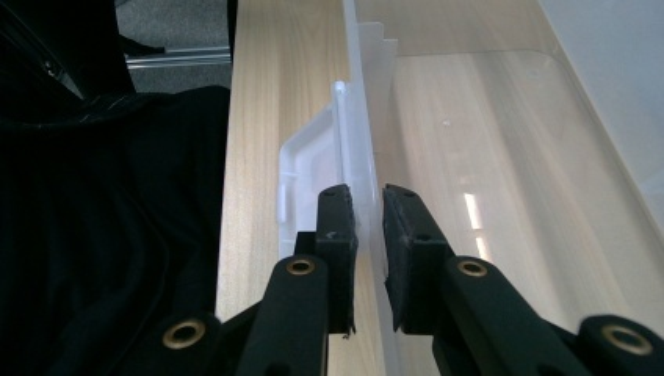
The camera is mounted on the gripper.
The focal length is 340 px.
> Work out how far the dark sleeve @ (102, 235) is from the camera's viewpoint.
Around 0.269 m.
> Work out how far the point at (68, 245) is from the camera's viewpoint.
Around 0.253 m.
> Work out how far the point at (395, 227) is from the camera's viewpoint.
Around 0.091 m.
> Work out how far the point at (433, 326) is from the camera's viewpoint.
Around 0.084 m.
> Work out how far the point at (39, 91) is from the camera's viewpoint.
Around 0.305 m.
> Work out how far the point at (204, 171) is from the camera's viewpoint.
Around 0.316 m.
